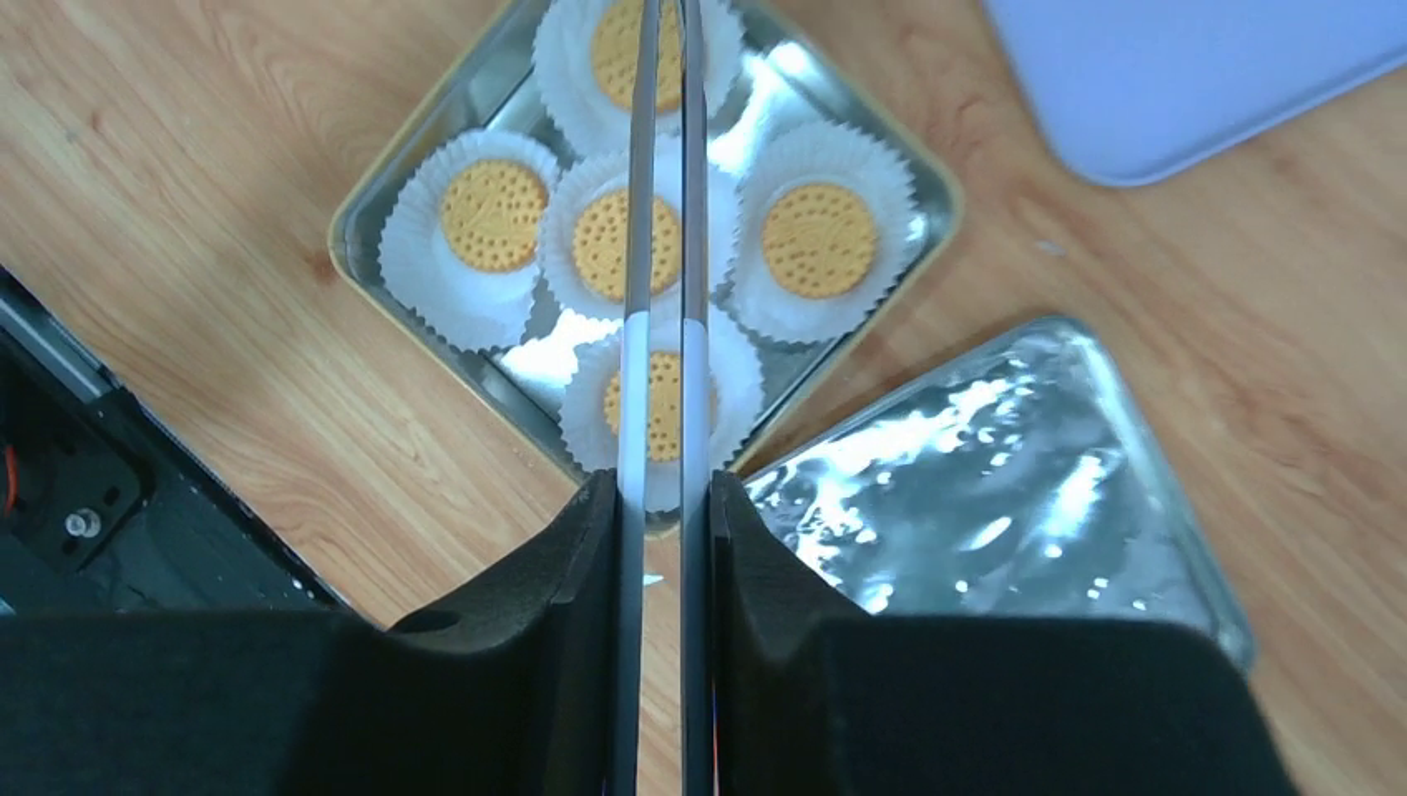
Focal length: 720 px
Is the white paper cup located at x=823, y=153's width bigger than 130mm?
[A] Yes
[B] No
B
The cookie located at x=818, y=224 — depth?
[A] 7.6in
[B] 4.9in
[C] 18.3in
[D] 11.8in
D
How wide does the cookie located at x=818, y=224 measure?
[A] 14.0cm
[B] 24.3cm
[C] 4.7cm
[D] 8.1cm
C
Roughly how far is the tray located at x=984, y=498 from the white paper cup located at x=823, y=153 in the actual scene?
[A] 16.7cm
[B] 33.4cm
A
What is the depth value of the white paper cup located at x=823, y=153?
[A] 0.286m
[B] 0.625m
A
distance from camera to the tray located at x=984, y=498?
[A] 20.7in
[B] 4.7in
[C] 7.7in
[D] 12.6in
D
